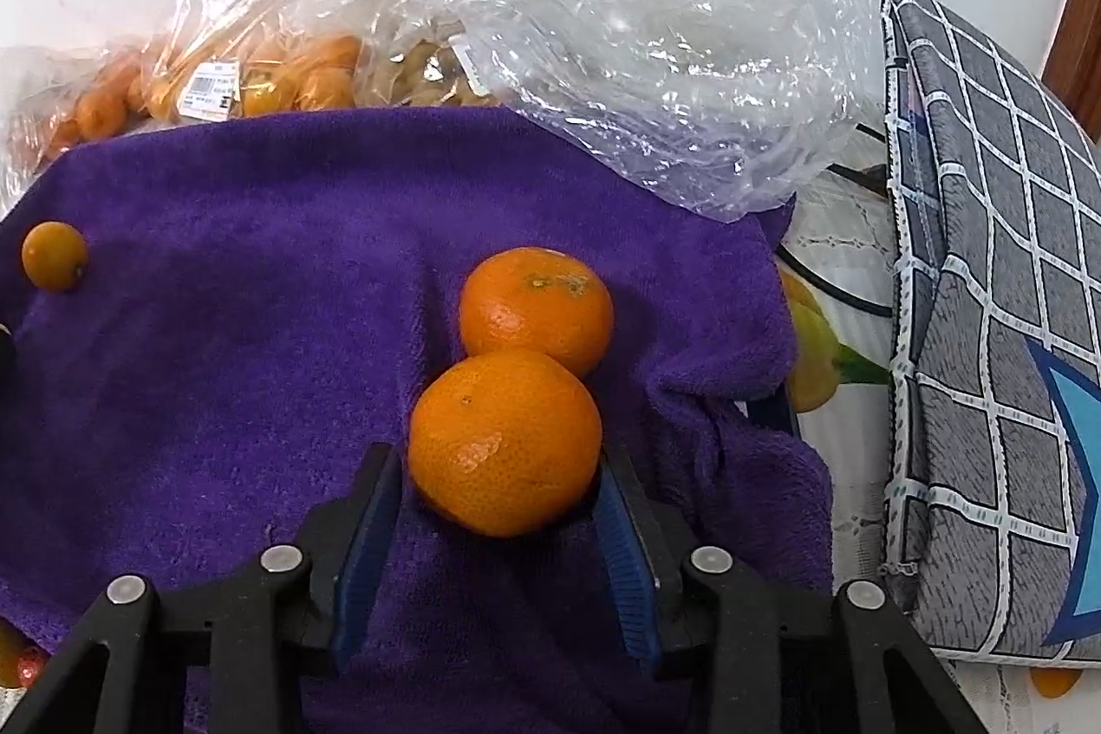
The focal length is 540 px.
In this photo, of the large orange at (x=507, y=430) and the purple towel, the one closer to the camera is the large orange.
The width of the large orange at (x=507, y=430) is 0.039 m.
